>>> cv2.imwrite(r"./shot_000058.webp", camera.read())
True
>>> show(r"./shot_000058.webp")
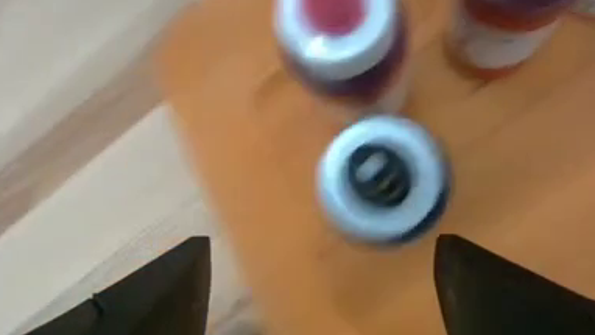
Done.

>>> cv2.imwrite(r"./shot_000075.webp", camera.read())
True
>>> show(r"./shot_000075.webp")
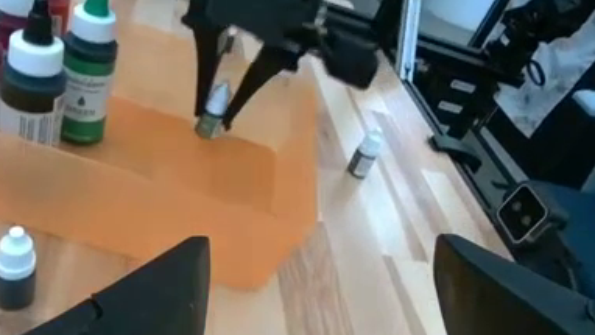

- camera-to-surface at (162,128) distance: 438 mm
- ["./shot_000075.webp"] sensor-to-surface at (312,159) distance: 349 mm
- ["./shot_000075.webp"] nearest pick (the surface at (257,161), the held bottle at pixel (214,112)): The held bottle at pixel (214,112)
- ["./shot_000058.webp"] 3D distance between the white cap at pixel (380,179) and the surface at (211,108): 135 mm
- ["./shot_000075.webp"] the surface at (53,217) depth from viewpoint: 293 mm
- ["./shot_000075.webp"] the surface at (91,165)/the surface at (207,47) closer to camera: The surface at (91,165)
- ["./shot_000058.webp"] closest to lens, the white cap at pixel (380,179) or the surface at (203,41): The white cap at pixel (380,179)
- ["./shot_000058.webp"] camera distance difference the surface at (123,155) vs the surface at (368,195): 126 mm
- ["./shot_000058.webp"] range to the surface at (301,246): 215 mm
